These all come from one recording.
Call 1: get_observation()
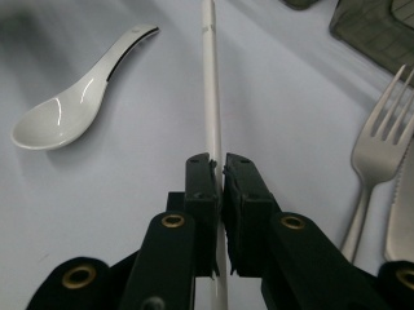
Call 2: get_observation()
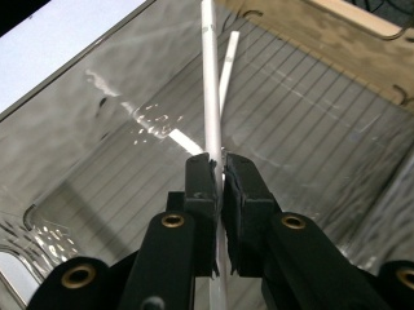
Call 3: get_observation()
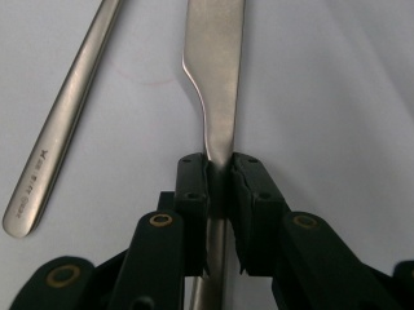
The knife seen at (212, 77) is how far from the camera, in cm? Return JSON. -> {"value_cm": 8.6}
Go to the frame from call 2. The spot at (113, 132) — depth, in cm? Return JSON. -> {"value_cm": 20.8}
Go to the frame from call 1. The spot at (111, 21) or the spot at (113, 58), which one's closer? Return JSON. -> {"value": "spot at (113, 58)"}
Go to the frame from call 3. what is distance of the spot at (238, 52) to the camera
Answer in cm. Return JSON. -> {"value_cm": 8.7}
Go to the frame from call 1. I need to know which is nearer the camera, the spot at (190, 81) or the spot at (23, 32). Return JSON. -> {"value": "spot at (190, 81)"}
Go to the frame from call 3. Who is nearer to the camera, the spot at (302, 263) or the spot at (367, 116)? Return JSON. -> {"value": "spot at (302, 263)"}
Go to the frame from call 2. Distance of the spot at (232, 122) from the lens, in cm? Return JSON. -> {"value_cm": 21.0}
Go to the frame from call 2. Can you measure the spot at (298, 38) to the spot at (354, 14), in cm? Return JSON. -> {"value_cm": 4.3}
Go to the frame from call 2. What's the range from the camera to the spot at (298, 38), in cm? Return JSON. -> {"value_cm": 23.9}
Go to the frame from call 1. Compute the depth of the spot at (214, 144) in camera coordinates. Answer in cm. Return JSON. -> {"value_cm": 10.8}
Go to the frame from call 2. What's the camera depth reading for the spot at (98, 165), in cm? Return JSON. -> {"value_cm": 19.8}
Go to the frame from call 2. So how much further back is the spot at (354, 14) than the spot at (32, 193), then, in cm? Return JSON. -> {"value_cm": 3.1}
